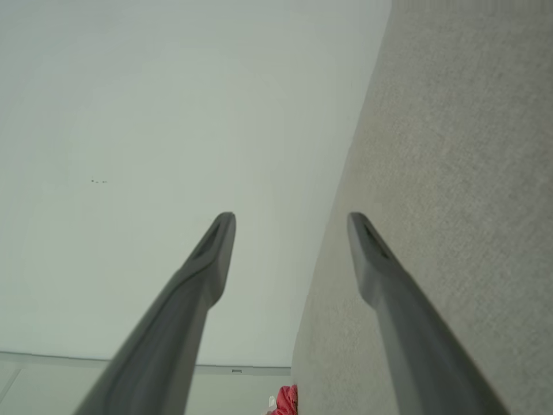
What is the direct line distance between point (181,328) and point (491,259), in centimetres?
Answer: around 16.2 centimetres
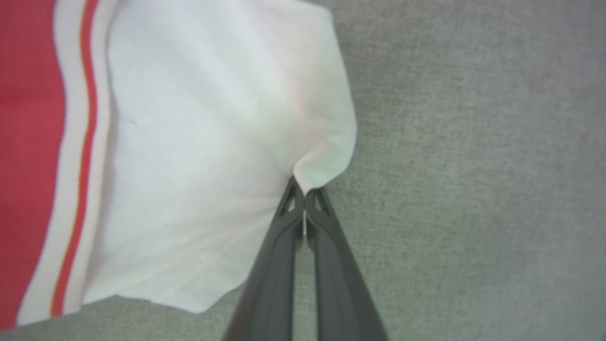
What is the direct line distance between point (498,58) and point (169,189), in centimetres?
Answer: around 15.2 centimetres
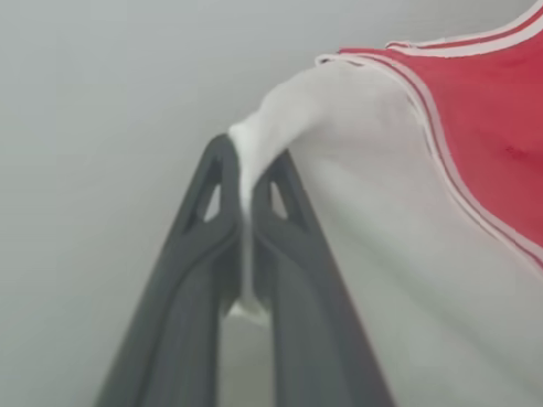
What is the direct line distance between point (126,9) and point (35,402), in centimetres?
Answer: around 42.2 centimetres
